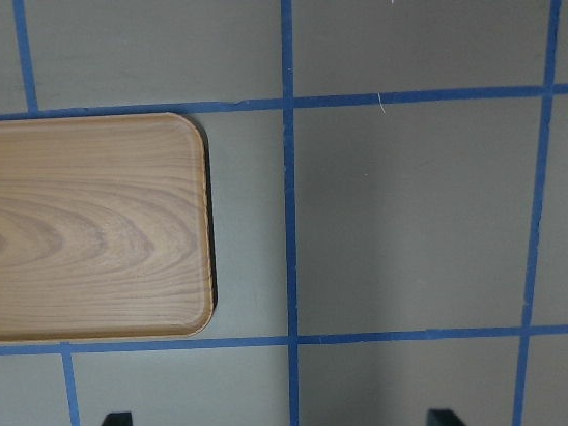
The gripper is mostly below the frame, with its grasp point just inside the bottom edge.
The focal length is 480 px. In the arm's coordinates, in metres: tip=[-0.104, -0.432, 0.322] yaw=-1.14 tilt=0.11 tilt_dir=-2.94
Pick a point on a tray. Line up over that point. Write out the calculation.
Tray: at (55, 228)
Going straight down, the gripper lands at: (260, 237)
Error right in the picture ≈ -0.204 m
Error up in the picture ≈ 0.010 m
Picture right, in the arm's axes = (cos(yaw), sin(yaw)) = (cos(-1.14), sin(-1.14)) = (0.418, -0.909)
Picture up, in the arm's axes = (-sin(yaw), cos(yaw)) = (0.909, 0.418)
Move = error right × picture right + error up × picture up = -0.204 × (0.418, -0.909) + 0.010 × (0.909, 0.418) = (-0.076, 0.190) m
New position = tip + move = (-0.104, -0.432) + (-0.076, 0.190) = (-0.180, -0.242) m
Length of the move = √((-0.076)² + 0.190²) = 0.205 m
Lined up already (within 0.02 m)? 0.205 ≥ 0.02, so no
